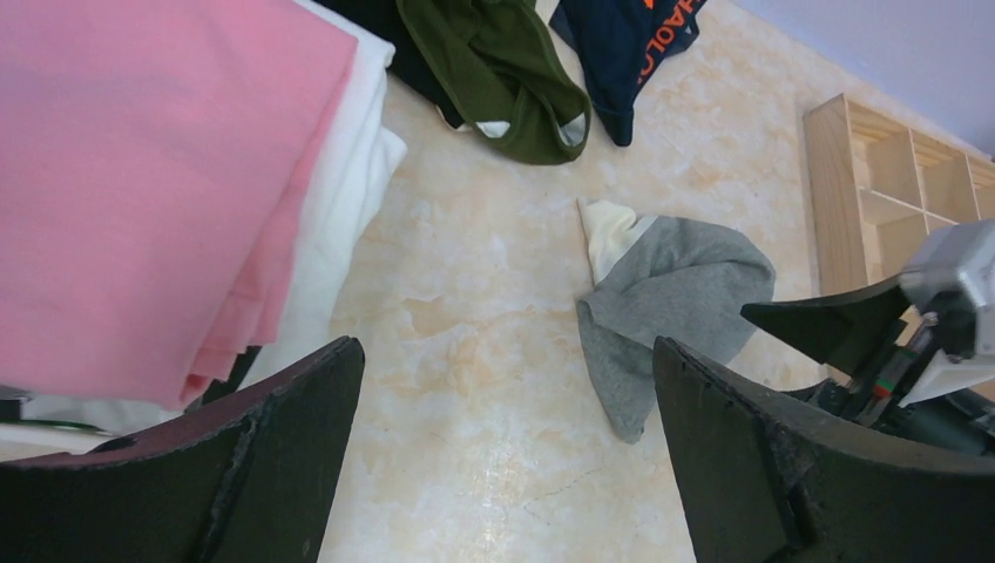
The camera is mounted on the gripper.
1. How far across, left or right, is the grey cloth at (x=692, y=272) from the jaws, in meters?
Right 0.152 meters
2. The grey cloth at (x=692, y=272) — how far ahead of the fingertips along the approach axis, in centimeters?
19.0 centimeters
